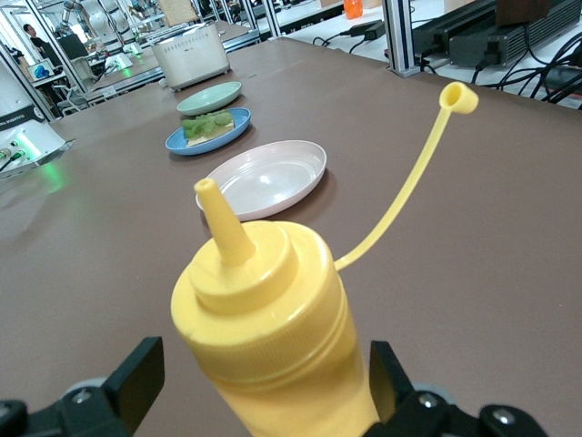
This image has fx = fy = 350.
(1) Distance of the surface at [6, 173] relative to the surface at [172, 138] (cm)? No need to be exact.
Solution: Just about 64 cm.
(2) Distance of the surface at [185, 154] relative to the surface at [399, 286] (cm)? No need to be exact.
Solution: Just about 54 cm.
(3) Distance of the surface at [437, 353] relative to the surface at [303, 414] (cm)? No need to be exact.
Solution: Just about 17 cm.
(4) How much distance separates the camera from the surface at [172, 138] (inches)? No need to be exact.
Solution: Roughly 31 in.
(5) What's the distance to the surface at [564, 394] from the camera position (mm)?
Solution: About 209 mm.
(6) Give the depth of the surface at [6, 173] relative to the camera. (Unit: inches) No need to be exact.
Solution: 41 in.
